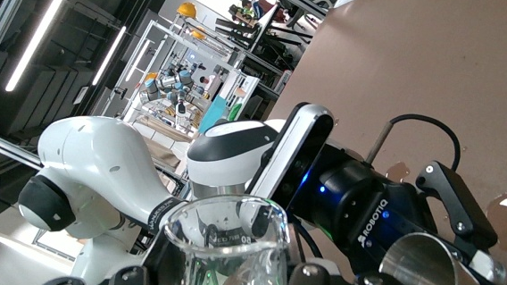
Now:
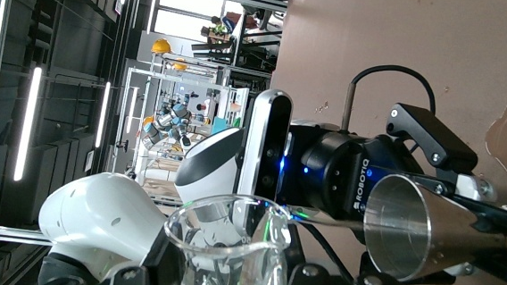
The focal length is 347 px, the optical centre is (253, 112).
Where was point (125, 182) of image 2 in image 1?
[132, 133]
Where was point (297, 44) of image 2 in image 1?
[325, 54]
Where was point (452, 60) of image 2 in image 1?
[479, 123]
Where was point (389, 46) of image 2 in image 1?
[420, 88]
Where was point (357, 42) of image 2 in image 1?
[388, 74]
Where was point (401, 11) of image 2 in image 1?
[442, 60]
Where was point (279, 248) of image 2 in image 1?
moved
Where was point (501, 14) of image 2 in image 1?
out of view
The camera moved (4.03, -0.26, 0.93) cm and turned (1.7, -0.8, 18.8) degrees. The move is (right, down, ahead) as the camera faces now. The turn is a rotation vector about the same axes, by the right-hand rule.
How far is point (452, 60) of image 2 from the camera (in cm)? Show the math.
Same point in image 1: (479, 123)
Lens distortion: small
With the camera's turn undone = (479, 123) rotated by (-1.7, 0.8, -18.8) degrees = (479, 58)
Parallax in x = 479 - 452 = 27 px
Pixels from centre = 479 - 253 = 226 px
Depth = (focal length · move right - pixels from centre · move ahead) / parallax = (347 · 4.03 - 226 · 0.93) / 27 = (1398.41 - 210.18) / 27 = 1188.23 / 27 = 44.0 cm
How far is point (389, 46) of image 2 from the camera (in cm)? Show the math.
Same point in image 1: (420, 88)
Lens distortion: small
With the camera's turn undone = (420, 88) rotated by (-1.7, 0.8, -18.8) degrees = (410, 45)
Parallax in x = 410 - 389 = 21 px
Pixels from centre = 410 - 253 = 157 px
Depth = (focal length · move right - pixels from centre · move ahead) / parallax = (347 · 4.03 - 157 · 0.93) / 21 = (1398.41 - 146.01) / 21 = 1252.4 / 21 = 59.6 cm
